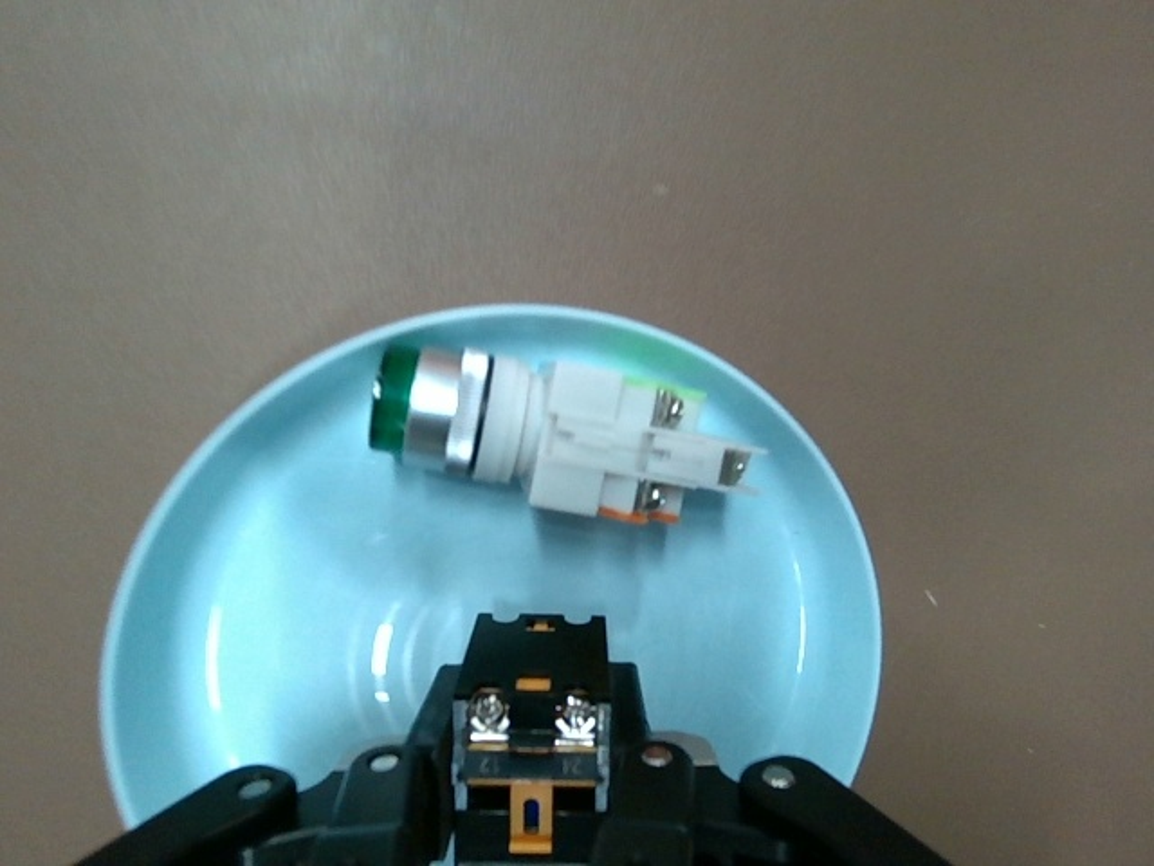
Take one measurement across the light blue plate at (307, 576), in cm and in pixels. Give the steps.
Actual size ≈ 17.1 cm
Opposite edges: (123, 577), (861, 532)
Size in pixels = √((861 − 123)² + (577 − 532)²) = 739 px
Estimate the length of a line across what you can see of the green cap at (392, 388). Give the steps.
Actual size ≈ 2.2 cm
Opposite edges: (382, 450), (400, 347)
Size in pixels = √((400 − 382)² + (450 − 347)²) = 105 px
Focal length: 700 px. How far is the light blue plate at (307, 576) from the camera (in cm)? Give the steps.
Depth = focal length × actual size / size in pixels = 700 × 17.1 / 739 = 16.2 cm
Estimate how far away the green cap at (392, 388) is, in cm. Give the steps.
Depth = focal length × actual size / size in pixels = 700 × 2.2 / 105 = 14.7 cm
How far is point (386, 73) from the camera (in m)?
0.16
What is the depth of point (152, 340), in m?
0.16
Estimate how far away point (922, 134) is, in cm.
18.4
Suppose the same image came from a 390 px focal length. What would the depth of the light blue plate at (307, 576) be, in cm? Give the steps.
Depth = focal length × actual size / size in pixels = 390 × 17.1 / 739 = 9.0 cm
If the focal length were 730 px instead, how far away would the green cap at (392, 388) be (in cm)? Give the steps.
Depth = focal length × actual size / size in pixels = 730 × 2.2 / 105 = 15.3 cm
